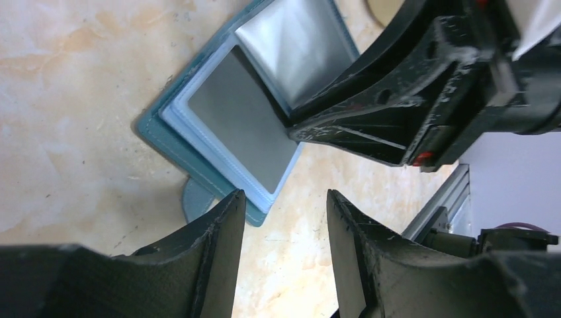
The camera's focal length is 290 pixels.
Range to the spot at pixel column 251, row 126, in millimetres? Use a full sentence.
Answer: From the viewpoint of this photo, the spot at pixel column 251, row 126 is 185 mm away.
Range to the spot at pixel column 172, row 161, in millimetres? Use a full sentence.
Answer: From the viewpoint of this photo, the spot at pixel column 172, row 161 is 156 mm away.
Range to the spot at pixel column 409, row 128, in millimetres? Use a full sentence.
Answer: From the viewpoint of this photo, the spot at pixel column 409, row 128 is 167 mm away.
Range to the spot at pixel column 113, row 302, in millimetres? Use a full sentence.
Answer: From the viewpoint of this photo, the spot at pixel column 113, row 302 is 42 mm away.
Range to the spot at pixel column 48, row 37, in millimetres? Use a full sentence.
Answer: From the viewpoint of this photo, the spot at pixel column 48, row 37 is 116 mm away.
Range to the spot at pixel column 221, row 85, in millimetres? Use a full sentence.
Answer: From the viewpoint of this photo, the spot at pixel column 221, row 85 is 168 mm away.
